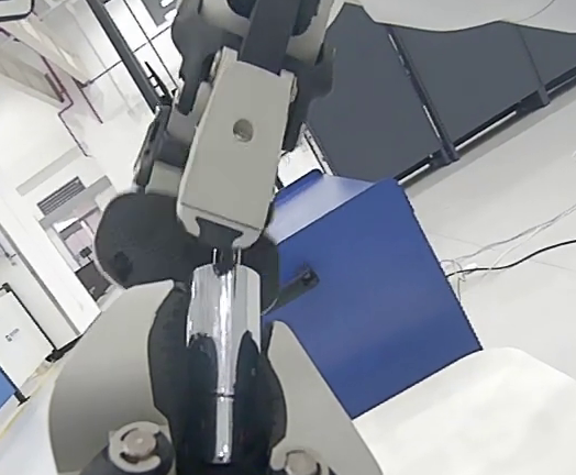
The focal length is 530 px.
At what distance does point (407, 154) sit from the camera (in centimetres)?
427.4

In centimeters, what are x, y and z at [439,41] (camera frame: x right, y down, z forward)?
(105.9, -137.3, 414.0)

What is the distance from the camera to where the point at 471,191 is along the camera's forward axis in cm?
346.1

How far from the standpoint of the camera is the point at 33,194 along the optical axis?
7403 millimetres

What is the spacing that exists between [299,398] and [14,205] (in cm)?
663.2

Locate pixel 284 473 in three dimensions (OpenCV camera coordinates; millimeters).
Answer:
(0, 40, 85)

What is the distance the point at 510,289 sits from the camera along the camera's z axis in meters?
2.082

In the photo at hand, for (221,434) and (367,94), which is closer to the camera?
(221,434)

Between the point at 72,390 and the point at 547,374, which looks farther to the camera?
the point at 547,374

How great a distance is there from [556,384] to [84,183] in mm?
7871

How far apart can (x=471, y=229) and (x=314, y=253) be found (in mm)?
2419

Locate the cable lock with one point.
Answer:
(220, 358)

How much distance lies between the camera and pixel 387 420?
568mm

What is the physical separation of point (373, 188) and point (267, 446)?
1.803ft

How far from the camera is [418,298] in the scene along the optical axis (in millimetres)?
654

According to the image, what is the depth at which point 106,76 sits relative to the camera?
7.639 metres

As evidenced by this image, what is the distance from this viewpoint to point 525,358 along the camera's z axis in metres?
0.548
